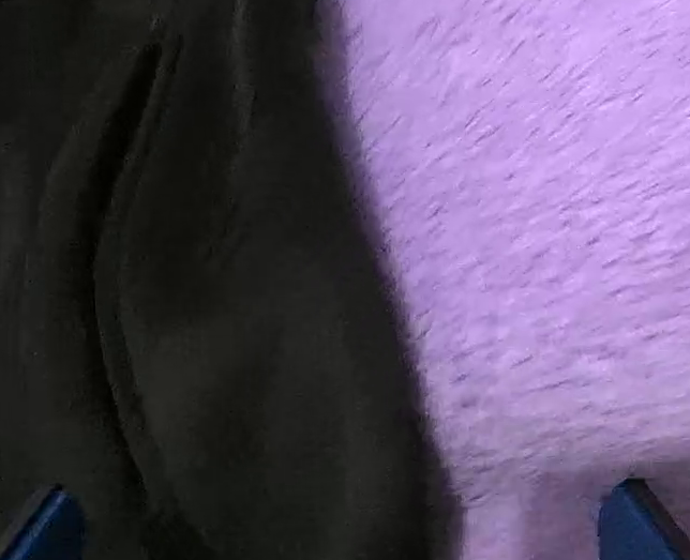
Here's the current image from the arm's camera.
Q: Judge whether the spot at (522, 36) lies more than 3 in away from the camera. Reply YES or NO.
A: YES
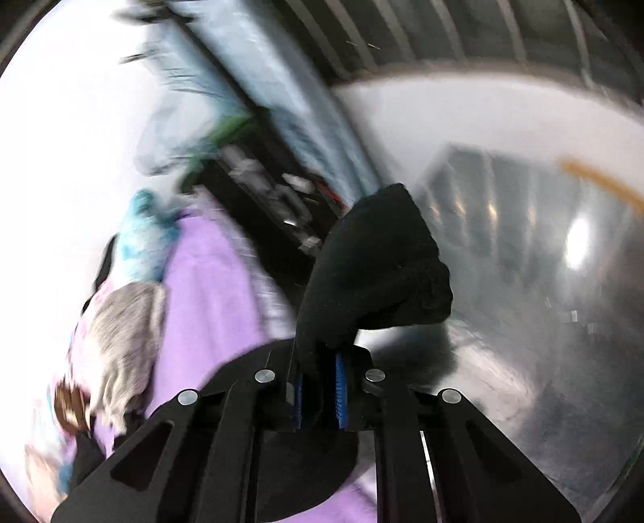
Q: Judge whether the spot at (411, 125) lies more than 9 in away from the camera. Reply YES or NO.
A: YES
